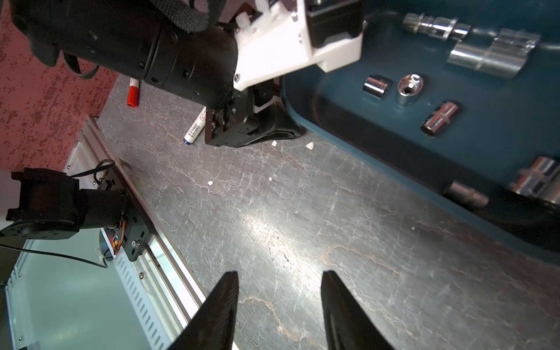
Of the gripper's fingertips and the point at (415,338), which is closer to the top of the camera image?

The gripper's fingertips.

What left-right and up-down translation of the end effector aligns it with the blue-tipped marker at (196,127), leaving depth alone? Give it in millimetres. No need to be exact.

Left: 129 millimeters, then up: 8 millimeters.

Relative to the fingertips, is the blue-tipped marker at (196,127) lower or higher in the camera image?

Higher.

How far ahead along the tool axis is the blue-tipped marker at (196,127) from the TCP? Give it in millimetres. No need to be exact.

244 millimeters.

